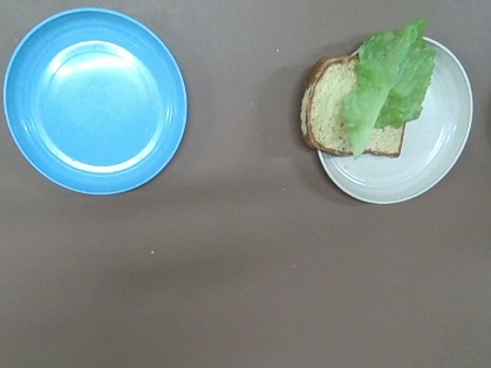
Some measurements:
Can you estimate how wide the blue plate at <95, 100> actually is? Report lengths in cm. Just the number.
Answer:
20.1
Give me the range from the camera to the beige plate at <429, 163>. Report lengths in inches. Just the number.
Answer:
22.6
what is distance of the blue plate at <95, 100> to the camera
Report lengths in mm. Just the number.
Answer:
513
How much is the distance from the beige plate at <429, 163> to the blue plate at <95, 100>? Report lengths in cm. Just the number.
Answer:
42.0
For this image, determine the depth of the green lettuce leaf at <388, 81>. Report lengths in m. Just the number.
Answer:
0.486
